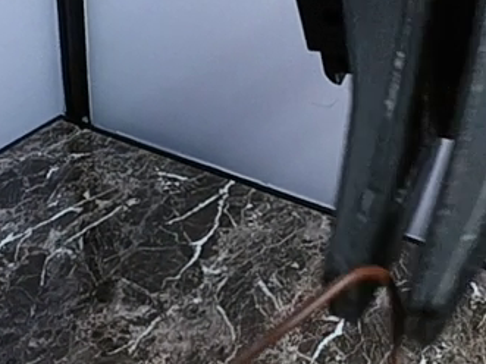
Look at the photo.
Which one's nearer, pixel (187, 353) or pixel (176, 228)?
pixel (187, 353)
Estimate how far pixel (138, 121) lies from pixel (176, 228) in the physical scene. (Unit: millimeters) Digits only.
284
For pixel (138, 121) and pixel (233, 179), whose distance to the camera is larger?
pixel (138, 121)
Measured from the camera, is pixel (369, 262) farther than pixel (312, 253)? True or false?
False.
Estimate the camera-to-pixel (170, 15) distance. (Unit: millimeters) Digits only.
648
